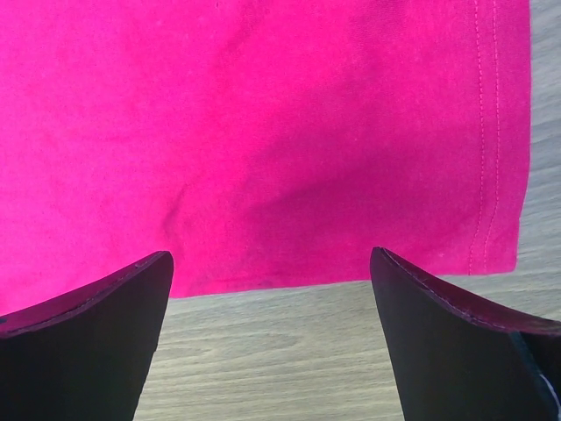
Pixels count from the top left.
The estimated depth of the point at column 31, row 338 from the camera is 6.6 cm.
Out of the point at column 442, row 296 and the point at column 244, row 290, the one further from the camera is the point at column 244, row 290.
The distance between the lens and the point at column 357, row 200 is 17.8 cm.
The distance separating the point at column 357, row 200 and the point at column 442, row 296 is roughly 9.2 cm.
